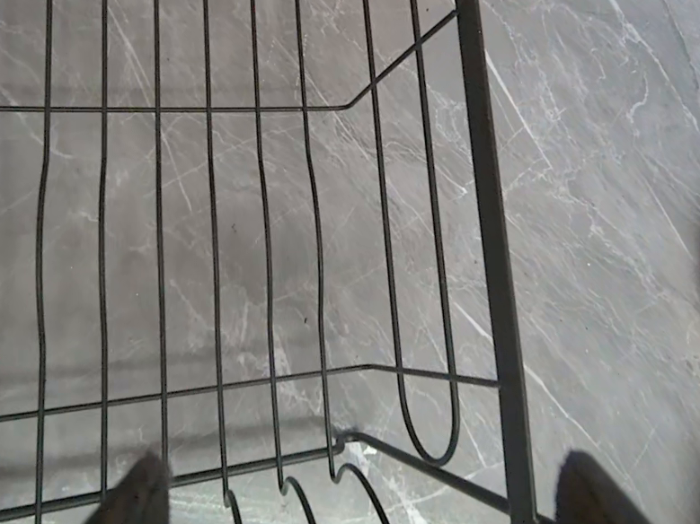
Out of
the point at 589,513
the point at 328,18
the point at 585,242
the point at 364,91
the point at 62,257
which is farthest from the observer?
the point at 585,242

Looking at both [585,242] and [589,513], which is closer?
[589,513]

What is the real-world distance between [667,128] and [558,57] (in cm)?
10.2

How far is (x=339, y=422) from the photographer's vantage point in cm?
35.0

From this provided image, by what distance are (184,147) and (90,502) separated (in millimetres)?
165

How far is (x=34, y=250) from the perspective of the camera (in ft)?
1.001

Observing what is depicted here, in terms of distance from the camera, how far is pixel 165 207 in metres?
0.325

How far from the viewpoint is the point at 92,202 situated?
1.029 ft

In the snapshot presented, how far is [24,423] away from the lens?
0.992 ft

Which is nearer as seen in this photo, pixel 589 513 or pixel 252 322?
pixel 589 513

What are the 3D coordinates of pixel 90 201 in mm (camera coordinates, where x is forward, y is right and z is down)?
(314, -133, -31)

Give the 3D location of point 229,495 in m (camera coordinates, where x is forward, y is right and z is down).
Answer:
(0.328, -0.060, 0.105)

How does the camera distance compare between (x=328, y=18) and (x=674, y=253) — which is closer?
(x=328, y=18)

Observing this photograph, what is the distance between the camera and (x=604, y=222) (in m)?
0.415

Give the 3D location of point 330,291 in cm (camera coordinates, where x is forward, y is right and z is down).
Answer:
(35.2, -1.1, 1.3)

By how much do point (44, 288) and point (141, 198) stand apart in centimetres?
6.0

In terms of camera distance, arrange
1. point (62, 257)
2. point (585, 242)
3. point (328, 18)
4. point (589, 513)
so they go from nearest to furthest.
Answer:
point (589, 513) → point (62, 257) → point (328, 18) → point (585, 242)

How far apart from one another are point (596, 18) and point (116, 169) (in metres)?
0.353

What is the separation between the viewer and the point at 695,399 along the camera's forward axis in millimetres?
424

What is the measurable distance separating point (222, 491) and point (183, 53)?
0.217 m

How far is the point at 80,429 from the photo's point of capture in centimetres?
31.0

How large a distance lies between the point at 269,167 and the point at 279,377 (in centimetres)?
10.7

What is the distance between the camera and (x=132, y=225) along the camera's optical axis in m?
0.320
